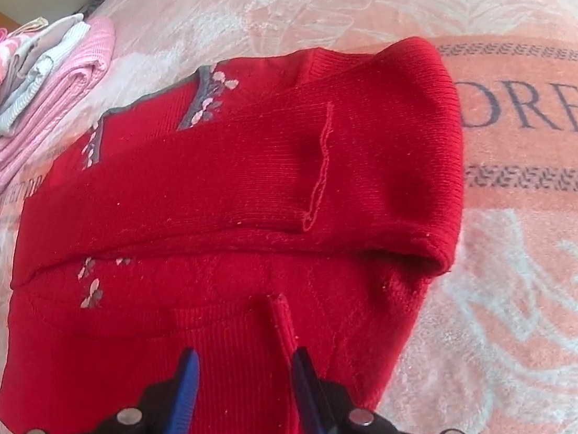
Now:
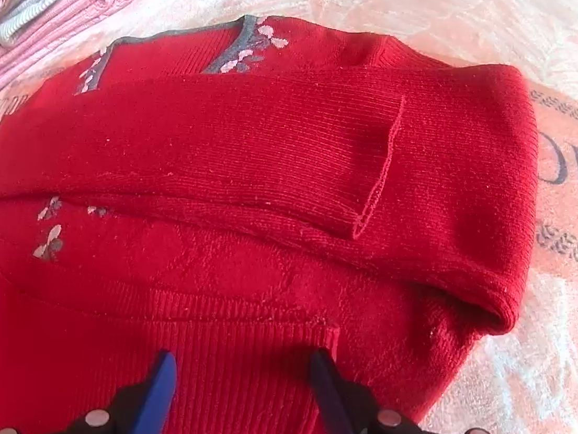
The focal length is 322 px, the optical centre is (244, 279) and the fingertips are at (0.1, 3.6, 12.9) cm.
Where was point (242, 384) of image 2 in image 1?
[247, 364]
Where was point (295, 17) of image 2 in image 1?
[239, 56]
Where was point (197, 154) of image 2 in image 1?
[185, 199]
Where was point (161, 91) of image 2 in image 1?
[149, 154]
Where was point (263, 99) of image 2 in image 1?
[224, 141]
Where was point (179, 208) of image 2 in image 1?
[181, 243]
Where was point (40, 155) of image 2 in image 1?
[67, 226]
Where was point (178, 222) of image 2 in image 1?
[183, 254]
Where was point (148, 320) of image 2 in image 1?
[174, 333]
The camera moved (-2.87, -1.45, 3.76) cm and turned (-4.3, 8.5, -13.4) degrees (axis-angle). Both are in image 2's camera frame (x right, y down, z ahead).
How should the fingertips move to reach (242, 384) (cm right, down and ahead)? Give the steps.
In image 1: (247, 364)
Lens distortion: small
With the camera's turn undone = (247, 364) rotated by (4.3, -8.5, 13.4) degrees = (183, 333)
Disparity in x = 183 - 242 = -59 px
Pixels from centre = 183 - 244 = -61 px
Depth = (focal length · move right - pixels from centre · move ahead) / disparity = (322 · (-2.87) - (-61) · 3.76) / (-59) = (-924.14 - (-229.36)) / (-59) = -694.78 / (-59) = 11.8 cm
Right of the camera ≈ -0.1 cm
Down from the camera ≈ 4.0 cm
Offset = (right, down, depth) - fingertips = (-0.1, 4.0, 11.8) - (0.1, 3.6, 12.9) = (-0.2, 0.4, -1.1) cm
Between the fingers? yes
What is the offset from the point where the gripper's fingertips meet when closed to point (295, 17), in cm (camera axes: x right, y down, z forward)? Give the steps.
In image 1: (239, 56)
Lens distortion: too large to triangulate
Estimated depth ≈ 17.5 cm
Right of the camera ≈ 3.8 cm
Down from the camera ≈ -19.1 cm
Offset = (right, down, depth) - fingertips = (3.8, -19.1, 17.5) - (0.1, 3.6, 12.9) = (3.7, -22.7, 4.6) cm
Between the fingers? no
